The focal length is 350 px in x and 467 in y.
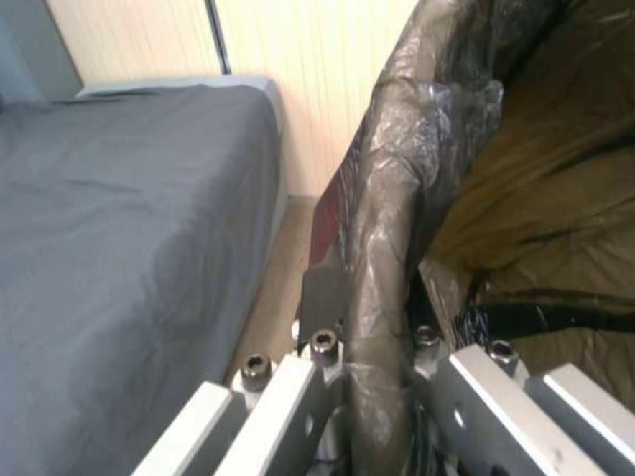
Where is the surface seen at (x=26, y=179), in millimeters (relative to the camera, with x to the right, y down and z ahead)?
(-519, -79, 636)

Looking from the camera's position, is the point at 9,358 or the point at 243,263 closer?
the point at 9,358

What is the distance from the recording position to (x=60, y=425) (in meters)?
0.331

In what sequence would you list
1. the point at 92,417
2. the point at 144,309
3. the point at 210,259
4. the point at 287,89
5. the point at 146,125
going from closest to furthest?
1. the point at 92,417
2. the point at 144,309
3. the point at 210,259
4. the point at 146,125
5. the point at 287,89

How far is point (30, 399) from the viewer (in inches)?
13.40

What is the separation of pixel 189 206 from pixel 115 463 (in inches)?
10.42

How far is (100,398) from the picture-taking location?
361mm

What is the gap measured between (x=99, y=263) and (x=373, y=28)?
60.6 cm

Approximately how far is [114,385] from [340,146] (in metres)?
0.671

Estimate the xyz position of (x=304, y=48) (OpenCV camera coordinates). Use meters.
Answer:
(-0.028, -0.318, 0.796)

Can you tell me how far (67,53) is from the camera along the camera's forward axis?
92.8 centimetres

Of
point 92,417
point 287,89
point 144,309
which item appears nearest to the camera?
point 92,417

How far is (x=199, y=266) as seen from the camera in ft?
1.670

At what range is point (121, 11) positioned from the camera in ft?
2.764

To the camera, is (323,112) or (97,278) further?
(323,112)

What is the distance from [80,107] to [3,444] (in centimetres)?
69.9

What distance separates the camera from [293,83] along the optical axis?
0.846m

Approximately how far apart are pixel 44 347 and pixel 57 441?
3.63 inches

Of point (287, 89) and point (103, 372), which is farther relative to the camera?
point (287, 89)

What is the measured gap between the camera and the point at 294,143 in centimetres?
93.4

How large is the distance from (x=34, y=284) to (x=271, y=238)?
1.519 feet

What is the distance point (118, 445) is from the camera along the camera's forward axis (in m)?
0.368

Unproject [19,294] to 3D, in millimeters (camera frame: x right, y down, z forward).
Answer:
(-368, 52, 438)
